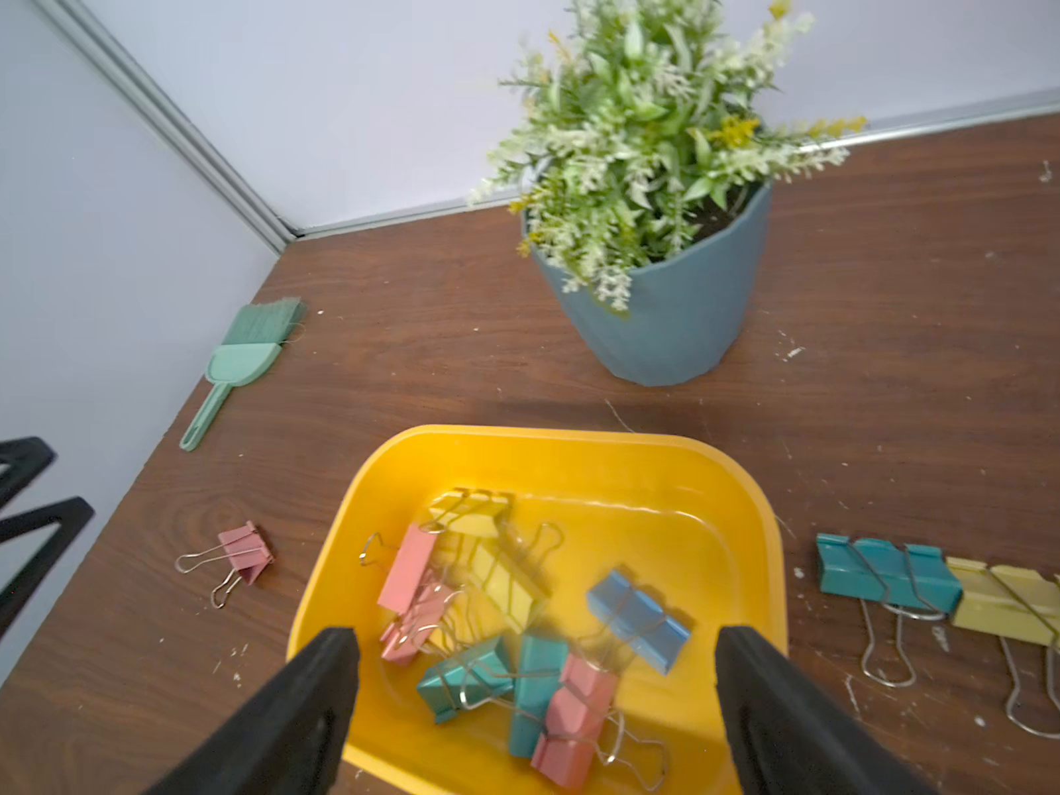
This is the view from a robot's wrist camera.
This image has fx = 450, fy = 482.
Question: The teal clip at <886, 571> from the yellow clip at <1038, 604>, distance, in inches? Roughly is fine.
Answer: 2

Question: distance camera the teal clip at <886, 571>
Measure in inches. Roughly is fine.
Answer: 8

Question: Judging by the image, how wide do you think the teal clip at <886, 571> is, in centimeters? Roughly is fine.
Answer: 3

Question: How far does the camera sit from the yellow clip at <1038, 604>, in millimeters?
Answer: 187

